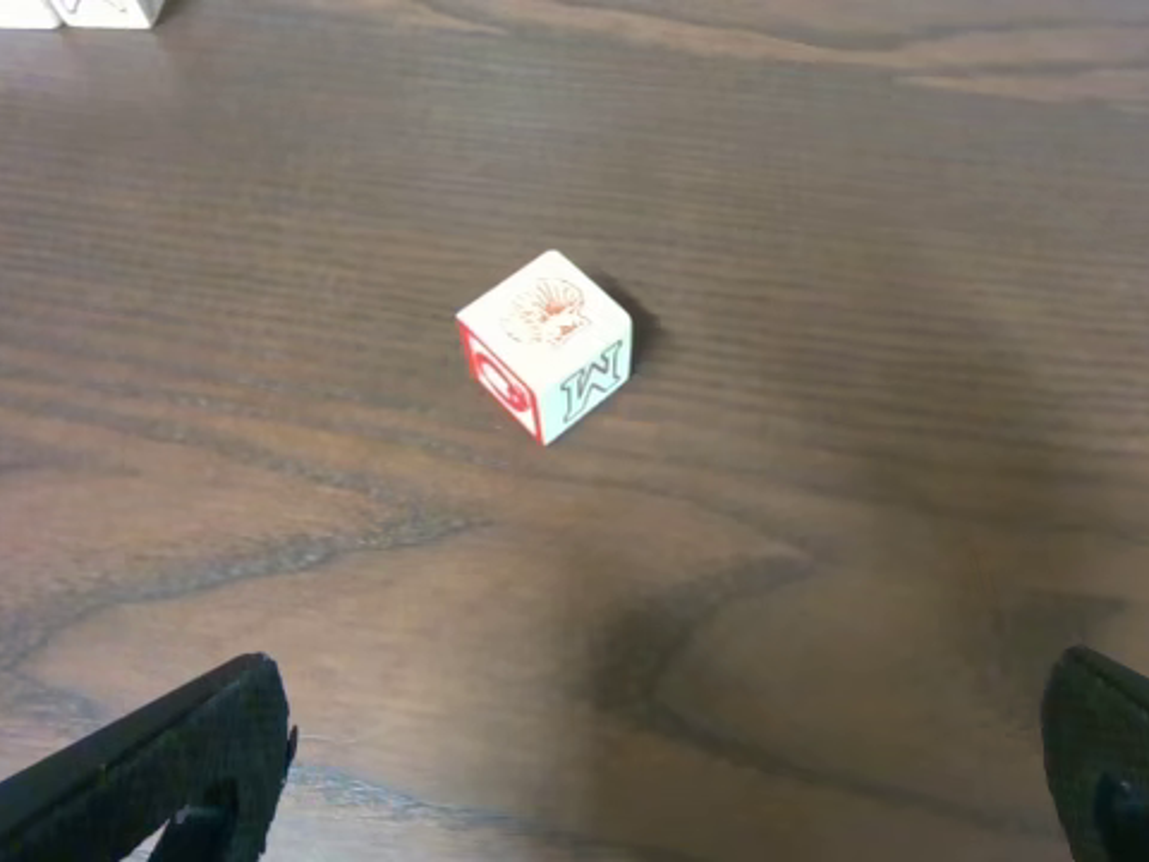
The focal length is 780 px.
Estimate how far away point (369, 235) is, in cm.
22.9
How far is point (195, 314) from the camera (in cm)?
21.3
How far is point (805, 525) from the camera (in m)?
0.195
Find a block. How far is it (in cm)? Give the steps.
Location: (546, 331)
Edges: (494, 288), (604, 398)
Size in the image = sqrt((604 - 494)^2 + (398 - 288)^2) = 156 px
Physical size ≈ 3.9 cm
Distance from the camera = focal length * physical size / size in the image = 780 * 3.9 / 156 = 19.5 cm
